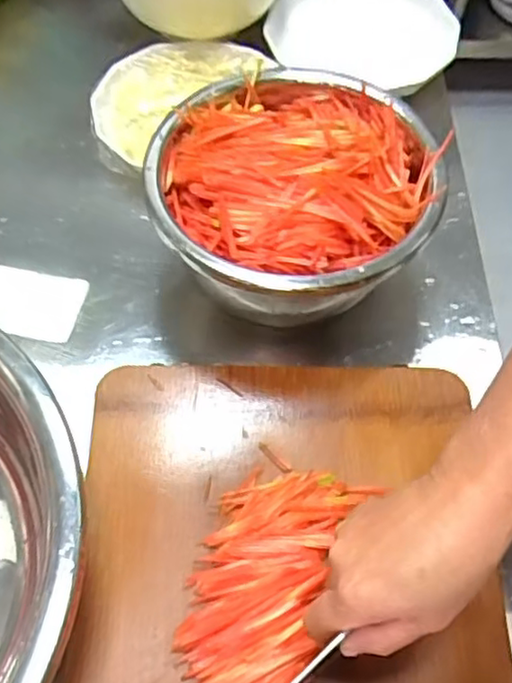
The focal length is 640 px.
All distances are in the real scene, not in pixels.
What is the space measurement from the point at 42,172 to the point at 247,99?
216 mm

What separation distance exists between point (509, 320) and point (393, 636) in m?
1.377

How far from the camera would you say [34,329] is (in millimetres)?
583

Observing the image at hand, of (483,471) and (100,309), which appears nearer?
(483,471)

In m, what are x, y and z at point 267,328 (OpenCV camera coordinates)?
(0.009, -0.006, 0.592)

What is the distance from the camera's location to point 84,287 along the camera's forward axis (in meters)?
0.592

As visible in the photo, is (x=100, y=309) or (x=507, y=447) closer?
(x=507, y=447)

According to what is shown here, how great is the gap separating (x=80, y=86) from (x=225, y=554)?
0.672 meters

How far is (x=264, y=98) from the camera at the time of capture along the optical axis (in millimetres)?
610

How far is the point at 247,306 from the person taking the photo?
21.57 inches

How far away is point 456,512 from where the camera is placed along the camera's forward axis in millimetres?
303

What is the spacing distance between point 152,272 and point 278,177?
6.09 inches

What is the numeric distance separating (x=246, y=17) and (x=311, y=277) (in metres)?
0.379

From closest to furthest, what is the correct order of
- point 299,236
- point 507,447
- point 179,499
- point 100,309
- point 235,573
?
1. point 507,447
2. point 235,573
3. point 179,499
4. point 299,236
5. point 100,309

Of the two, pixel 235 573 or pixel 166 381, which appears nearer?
pixel 235 573

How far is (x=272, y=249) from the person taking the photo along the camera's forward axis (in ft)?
1.618

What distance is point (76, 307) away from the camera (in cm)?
58.6

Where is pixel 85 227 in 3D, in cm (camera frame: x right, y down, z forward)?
(-16.5, -10.1, 64.7)

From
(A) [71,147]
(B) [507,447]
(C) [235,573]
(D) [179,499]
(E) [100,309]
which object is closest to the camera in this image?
(B) [507,447]

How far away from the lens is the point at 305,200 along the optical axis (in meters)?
0.511

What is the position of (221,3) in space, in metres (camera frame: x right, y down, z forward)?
(-0.037, -0.313, 0.717)

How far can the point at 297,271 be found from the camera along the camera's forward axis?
486 millimetres

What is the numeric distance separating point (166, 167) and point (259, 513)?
0.288 meters
